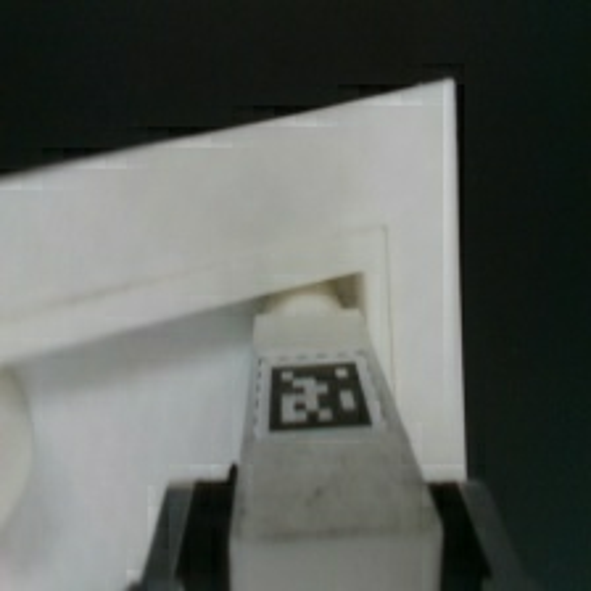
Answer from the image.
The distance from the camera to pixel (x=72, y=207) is 116 mm.
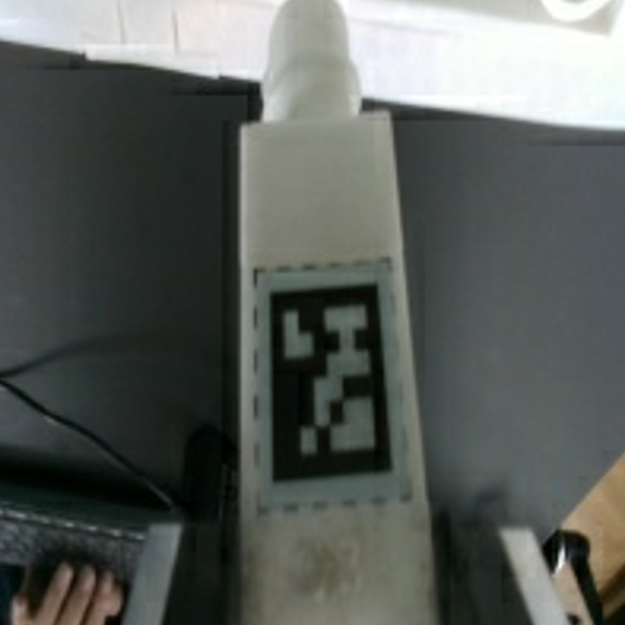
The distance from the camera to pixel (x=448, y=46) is 188 mm.
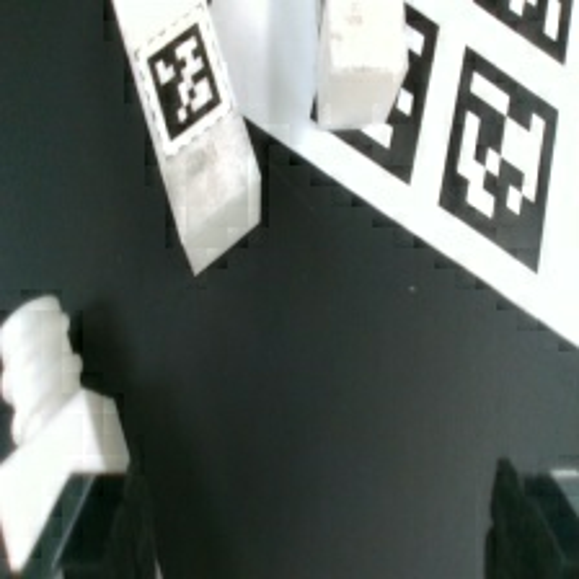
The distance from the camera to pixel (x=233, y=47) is 179 mm.
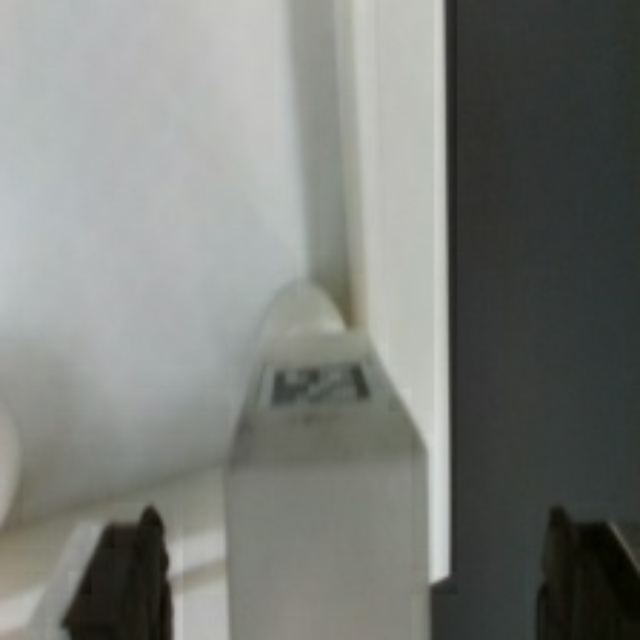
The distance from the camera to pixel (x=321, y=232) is 165 mm.
